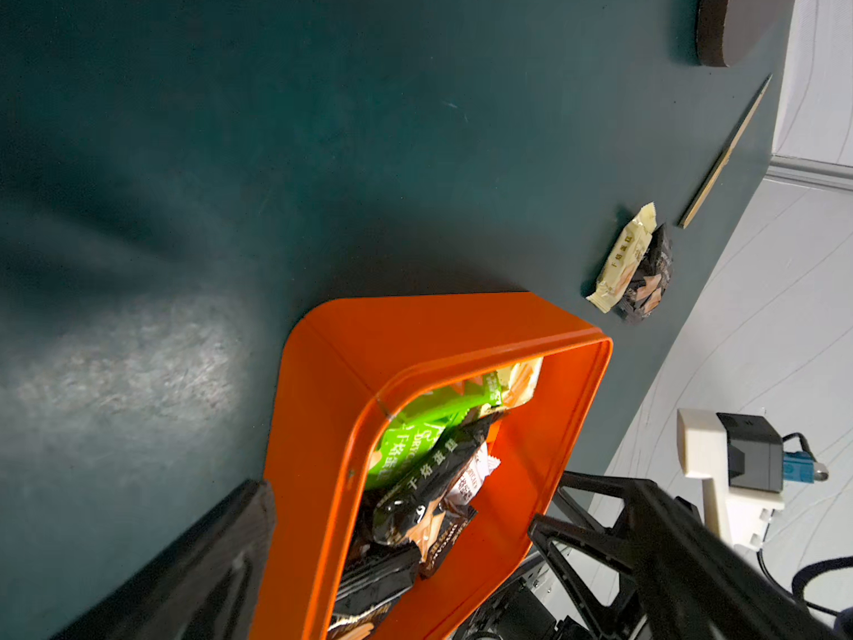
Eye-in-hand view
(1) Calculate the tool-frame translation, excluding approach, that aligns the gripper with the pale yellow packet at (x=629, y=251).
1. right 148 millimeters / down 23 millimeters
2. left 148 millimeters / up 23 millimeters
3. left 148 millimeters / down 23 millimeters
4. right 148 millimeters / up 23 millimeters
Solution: 1
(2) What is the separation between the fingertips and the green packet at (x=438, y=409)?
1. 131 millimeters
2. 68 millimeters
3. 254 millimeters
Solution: 2
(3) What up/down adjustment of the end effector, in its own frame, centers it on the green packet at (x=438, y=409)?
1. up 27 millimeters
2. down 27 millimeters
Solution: 2
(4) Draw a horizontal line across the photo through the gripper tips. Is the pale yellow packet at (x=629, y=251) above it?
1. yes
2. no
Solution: 1
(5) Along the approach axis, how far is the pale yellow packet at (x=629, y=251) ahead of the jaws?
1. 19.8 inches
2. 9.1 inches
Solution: 2
